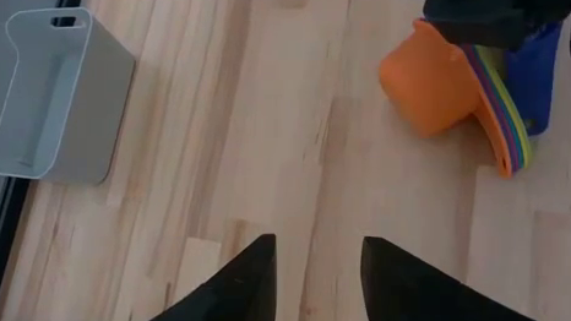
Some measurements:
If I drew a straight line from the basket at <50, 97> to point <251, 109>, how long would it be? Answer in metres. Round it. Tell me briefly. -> The straight-line distance between the basket at <50, 97> and point <251, 109> is 0.30 m.
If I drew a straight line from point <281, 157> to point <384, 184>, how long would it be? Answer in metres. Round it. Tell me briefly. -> The straight-line distance between point <281, 157> and point <384, 184> is 0.11 m.
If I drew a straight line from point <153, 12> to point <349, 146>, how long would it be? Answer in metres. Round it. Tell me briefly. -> The straight-line distance between point <153, 12> and point <349, 146> is 0.32 m.
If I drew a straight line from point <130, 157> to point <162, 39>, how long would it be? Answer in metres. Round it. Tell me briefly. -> The straight-line distance between point <130, 157> and point <162, 39> is 0.15 m.
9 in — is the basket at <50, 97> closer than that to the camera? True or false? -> False.
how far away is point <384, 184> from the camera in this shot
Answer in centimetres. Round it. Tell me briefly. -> In this image, the depth of point <384, 184> is roughly 37 cm.
